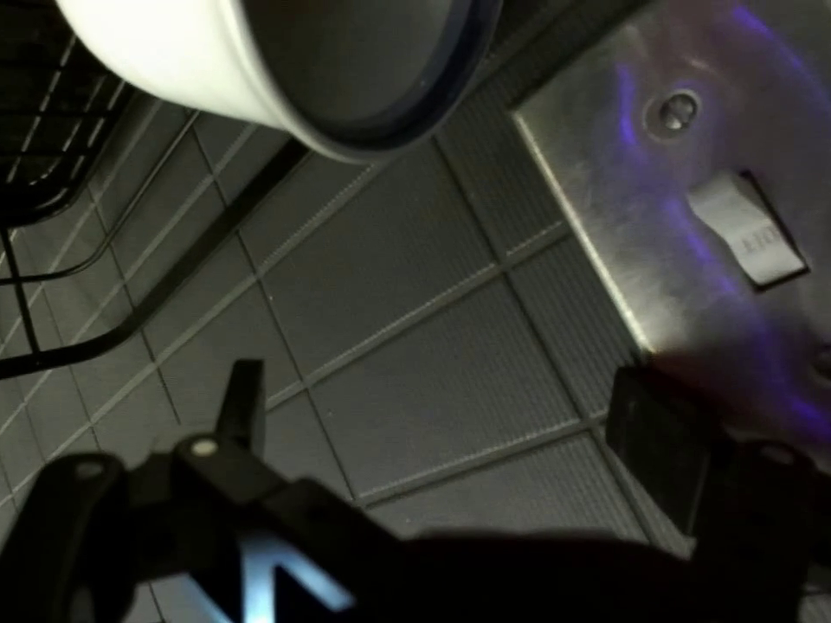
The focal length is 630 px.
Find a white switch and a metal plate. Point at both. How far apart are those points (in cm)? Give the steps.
White switch: at (747, 228), depth: about 13.0 cm
Metal plate: at (642, 207), depth: about 14.7 cm
Gap in the image plane: about 1.5 cm
Depth gap = 14.7 - 13.0 = 1.7 cm
Distance = sqrt(gap in the image plane^2 + depth gap^2) = sqrt(1.5^2 + 1.7^2) = 2.3 cm
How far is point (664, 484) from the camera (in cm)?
13.6
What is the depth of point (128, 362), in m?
0.354
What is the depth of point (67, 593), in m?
0.080
